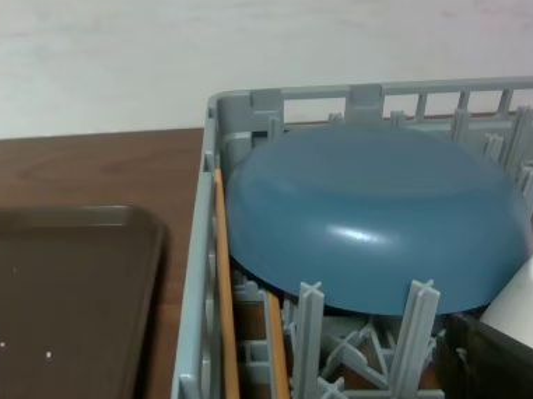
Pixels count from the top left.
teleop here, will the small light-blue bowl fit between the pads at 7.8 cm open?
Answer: No
